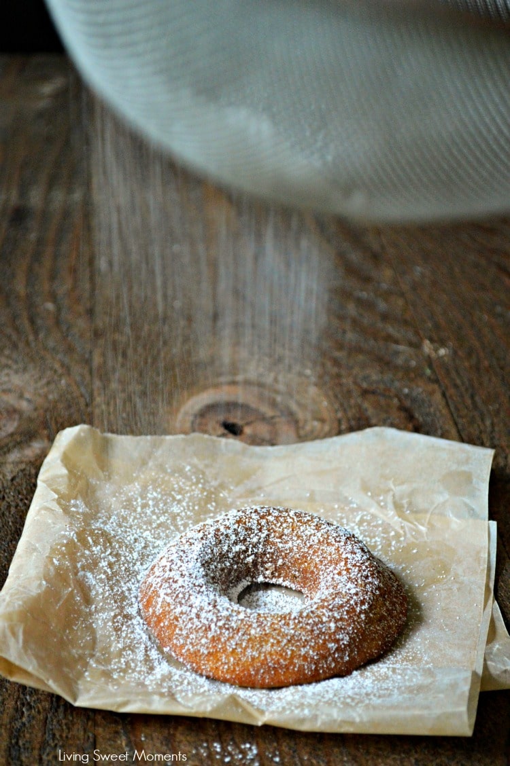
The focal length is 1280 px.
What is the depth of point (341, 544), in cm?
42.3
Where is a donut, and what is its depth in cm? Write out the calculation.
Pixel: (272, 639)
Edges: (139, 593), (406, 604)
Apparent span = √((406 − 139)² + (604 − 593)²) = 267 px
True span ≈ 8.4 cm
Depth = focal length × true span ÷ apparent span = 1280 × 8.4 ÷ 267 = 40.3 cm
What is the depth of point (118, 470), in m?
0.47
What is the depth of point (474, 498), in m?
0.46
